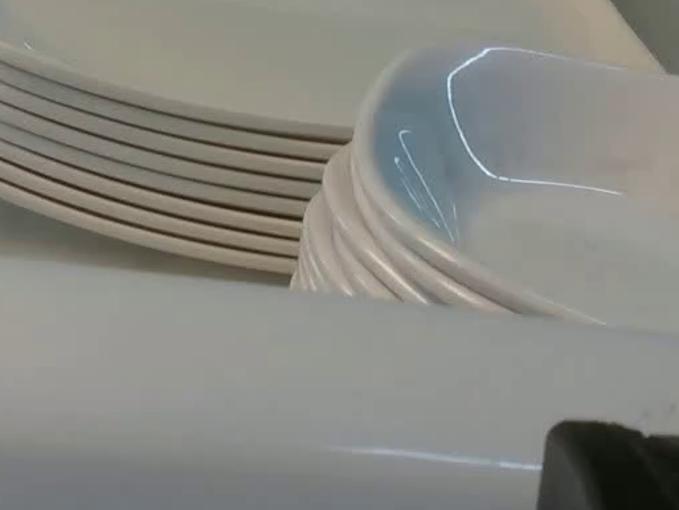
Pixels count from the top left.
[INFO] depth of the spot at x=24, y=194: 35.3 cm
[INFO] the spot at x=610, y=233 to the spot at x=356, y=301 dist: 15.8 cm
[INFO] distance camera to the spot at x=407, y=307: 14.4 cm
